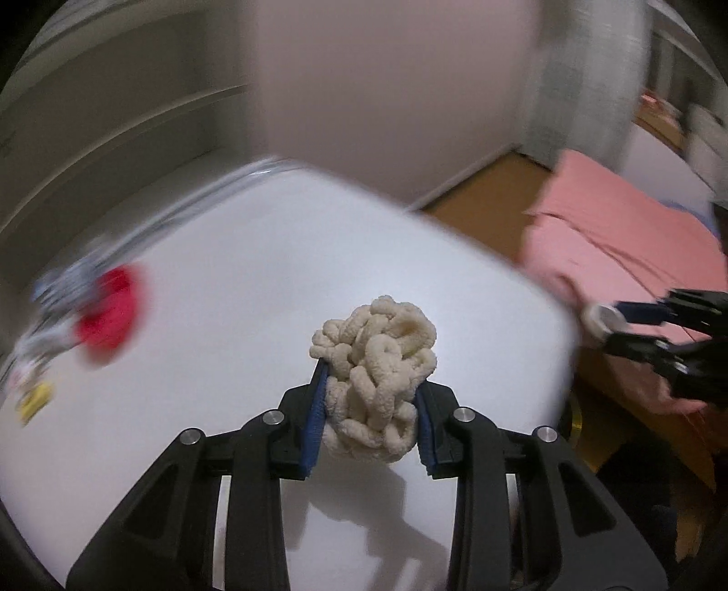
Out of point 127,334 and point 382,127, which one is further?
point 382,127

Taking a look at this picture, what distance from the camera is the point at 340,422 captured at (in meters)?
0.090

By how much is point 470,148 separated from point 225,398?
1.705 meters

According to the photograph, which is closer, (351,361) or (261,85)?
(351,361)

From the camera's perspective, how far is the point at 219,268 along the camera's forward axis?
0.706 feet

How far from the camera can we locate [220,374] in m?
0.157

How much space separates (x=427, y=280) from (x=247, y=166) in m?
0.301

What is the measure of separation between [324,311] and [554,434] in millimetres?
160

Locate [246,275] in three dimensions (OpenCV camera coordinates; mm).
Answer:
(-95, -15, 211)

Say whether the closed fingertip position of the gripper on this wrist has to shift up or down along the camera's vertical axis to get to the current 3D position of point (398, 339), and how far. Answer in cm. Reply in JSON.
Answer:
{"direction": "up", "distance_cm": 1.9}

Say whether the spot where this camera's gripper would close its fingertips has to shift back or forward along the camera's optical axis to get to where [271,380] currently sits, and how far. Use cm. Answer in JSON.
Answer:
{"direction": "forward", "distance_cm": 2.7}

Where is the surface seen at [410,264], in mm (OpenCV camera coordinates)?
(37, -24, 224)

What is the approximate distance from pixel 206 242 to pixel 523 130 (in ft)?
9.721

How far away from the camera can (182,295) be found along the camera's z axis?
195 mm

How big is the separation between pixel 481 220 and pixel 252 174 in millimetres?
1340

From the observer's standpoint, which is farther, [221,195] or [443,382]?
[221,195]

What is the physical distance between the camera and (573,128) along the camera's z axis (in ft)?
5.531

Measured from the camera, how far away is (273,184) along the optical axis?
307 millimetres

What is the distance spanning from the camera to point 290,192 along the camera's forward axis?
293 mm

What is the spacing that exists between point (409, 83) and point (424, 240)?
81.1 cm

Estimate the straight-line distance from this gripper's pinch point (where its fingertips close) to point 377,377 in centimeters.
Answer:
4.6

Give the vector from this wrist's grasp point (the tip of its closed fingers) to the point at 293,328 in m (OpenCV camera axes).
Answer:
(-0.047, -0.012, 0.051)

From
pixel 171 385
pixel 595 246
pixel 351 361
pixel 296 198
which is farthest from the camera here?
pixel 595 246

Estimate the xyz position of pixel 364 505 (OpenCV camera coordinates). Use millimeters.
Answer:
(0, 108, 114)

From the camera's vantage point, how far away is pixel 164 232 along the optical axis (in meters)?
0.249

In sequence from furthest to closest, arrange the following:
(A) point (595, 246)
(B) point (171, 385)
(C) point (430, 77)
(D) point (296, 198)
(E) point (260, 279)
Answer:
(C) point (430, 77) → (A) point (595, 246) → (D) point (296, 198) → (E) point (260, 279) → (B) point (171, 385)

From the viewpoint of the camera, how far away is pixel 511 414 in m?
0.144
